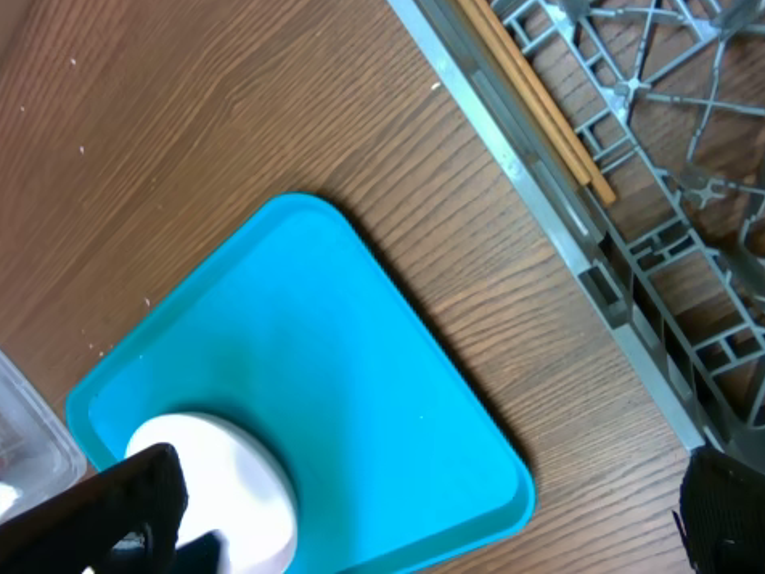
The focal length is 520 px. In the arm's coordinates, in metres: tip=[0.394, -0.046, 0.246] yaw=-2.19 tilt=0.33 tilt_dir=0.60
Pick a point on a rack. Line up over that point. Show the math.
Rack: pixel (757, 206)
Spot straight below the gripper: (559, 219)
Offset right in the picture ~ 0.105 m
Offset up in the picture ~ 0.016 m
Picture right, in the arm's axes = (cos(yaw), sin(yaw)) = (cos(-2.19), sin(-2.19)) = (-0.580, -0.814)
Picture up, in the arm's axes = (-sin(yaw), cos(yaw)) = (0.814, -0.580)
Move = offset right * picture right + offset up * picture up = 0.105 * (-0.580, -0.814) + 0.016 * (0.814, -0.580) = (-0.048, -0.095) m
Target = tip + move = (0.394, -0.046) + (-0.048, -0.095) = (0.346, -0.141) m
Distance to move = sqrt((-0.048)**2 + (-0.095)**2) = 0.106 m
Already lined up (within 0.02 m)? 0.106 >= 0.02, so no
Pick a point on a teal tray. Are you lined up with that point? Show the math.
Teal tray: pixel (325, 381)
Spot straight below the gripper: (559, 219)
Offset right in the picture ~ -0.173 m
Offset up in the picture ~ -0.145 m
Picture right, in the arm's axes = (cos(yaw), sin(yaw)) = (cos(-2.19), sin(-2.19)) = (-0.580, -0.814)
Picture up, in the arm's axes = (-sin(yaw), cos(yaw)) = (0.814, -0.580)
Move = offset right * picture right + offset up * picture up = -0.173 * (-0.580, -0.814) + (-0.145) * (0.814, -0.580) = (-0.018, 0.225) m
Target = tip + move = (0.394, -0.046) + (-0.018, 0.225) = (0.376, 0.179) m
Distance to move = sqrt((-0.018)**2 + 0.225**2) = 0.226 m
Lined up (within 0.02 m)? 0.226 >= 0.02, so no
